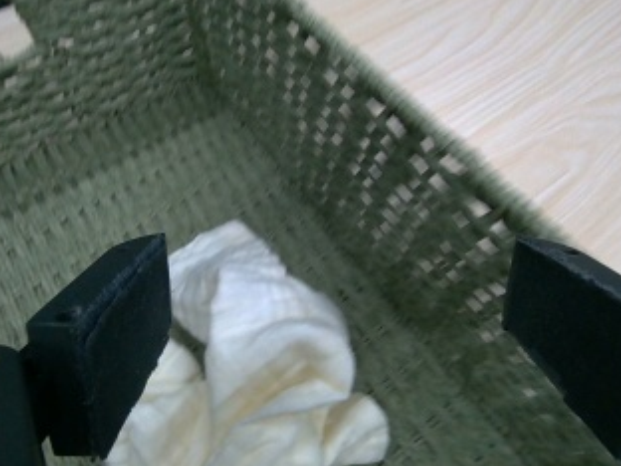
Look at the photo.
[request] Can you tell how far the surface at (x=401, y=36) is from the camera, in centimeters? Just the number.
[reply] 34.2
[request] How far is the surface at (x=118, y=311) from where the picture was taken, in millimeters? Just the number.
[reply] 73
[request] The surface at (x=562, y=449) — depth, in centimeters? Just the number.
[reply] 17.8
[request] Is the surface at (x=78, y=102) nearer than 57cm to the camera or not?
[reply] Yes.
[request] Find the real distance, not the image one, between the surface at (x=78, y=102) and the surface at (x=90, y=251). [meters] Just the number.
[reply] 0.094
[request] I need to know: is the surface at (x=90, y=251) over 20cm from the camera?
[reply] Yes.
